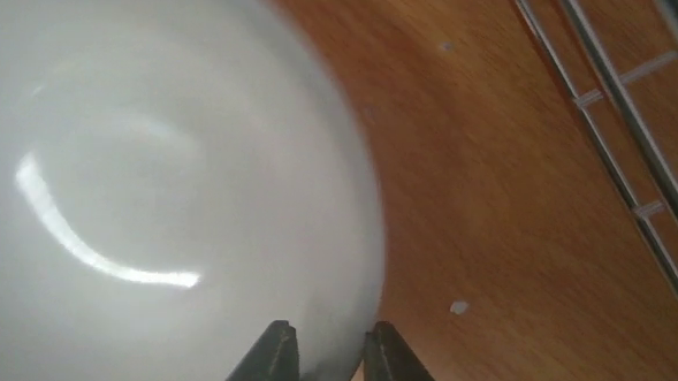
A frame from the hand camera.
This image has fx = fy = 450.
[request] Approach-axis distance from fingertips to the white bowl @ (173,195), please. Use cm. Roughly is fine. Reply in plain English.
[reply] 4 cm forward.
[request] displacement to the dish rack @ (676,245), fingertip origin, gripper axes
Use cm. Roughly is fine. Reply in plain English.
[reply] 10 cm to the right, 0 cm up and 4 cm forward in the hand's frame.
[request] Check whether the white bowl lies right of the TCP. Reply YES or NO.
[reply] NO.
[request] To point directly at the white bowl, which way does the arm need to shift in the wrist camera view, upward or downward? Reply in plain English.
[reply] Head up to aim at the white bowl.
